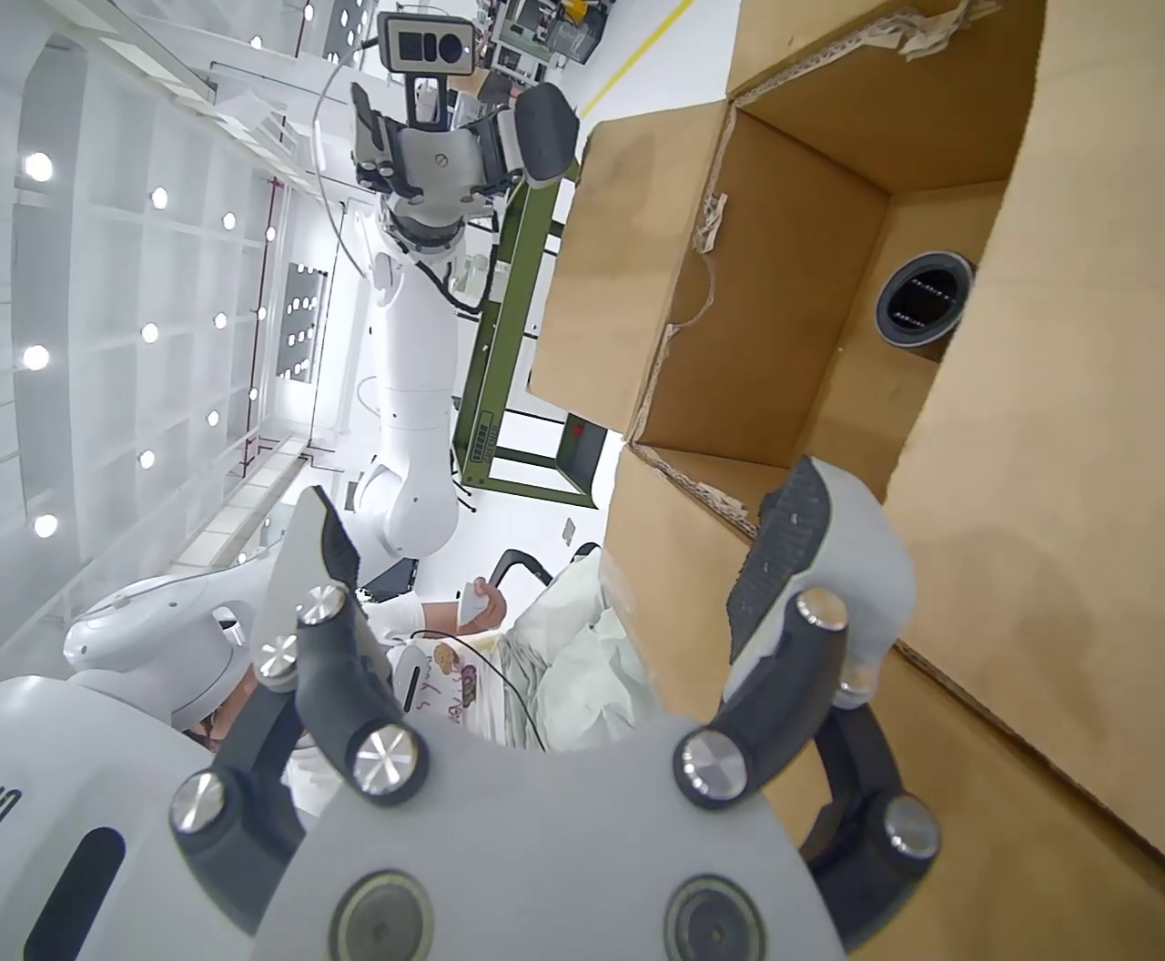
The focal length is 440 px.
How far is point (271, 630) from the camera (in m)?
0.08
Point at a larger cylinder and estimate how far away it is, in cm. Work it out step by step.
Pixel: (924, 300)
Endpoints: (904, 348), (940, 250)
Size in pixels = √((940 - 904)² + (348 - 250)²) = 104 px
Actual size ≈ 5.2 cm
Depth = focal length · actual size / size in pixels = 440 · 5.2 / 104 = 22.0 cm
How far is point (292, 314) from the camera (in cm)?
620.0
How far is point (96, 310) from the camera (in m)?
3.89
